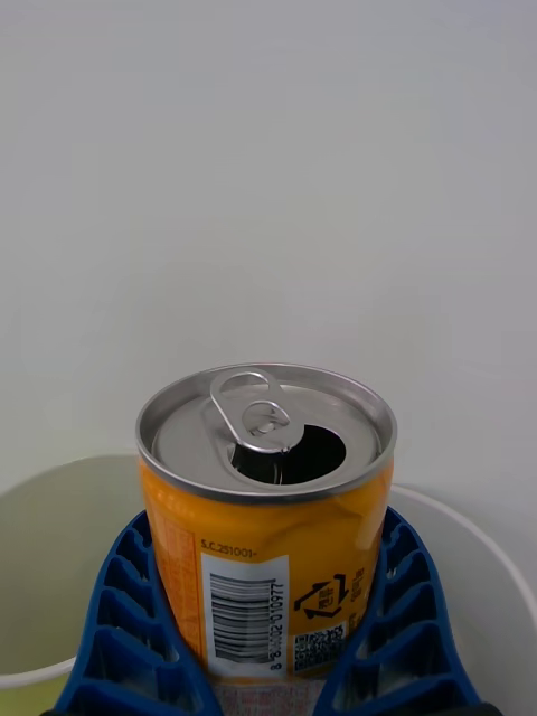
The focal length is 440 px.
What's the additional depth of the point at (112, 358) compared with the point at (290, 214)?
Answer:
0.087 m
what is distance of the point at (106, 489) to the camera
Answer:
0.407 m
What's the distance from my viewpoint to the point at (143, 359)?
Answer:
0.356 m
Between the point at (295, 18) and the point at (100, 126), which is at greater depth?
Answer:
The point at (100, 126)
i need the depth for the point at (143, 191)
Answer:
0.301 m
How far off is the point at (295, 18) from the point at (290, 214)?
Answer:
0.103 m
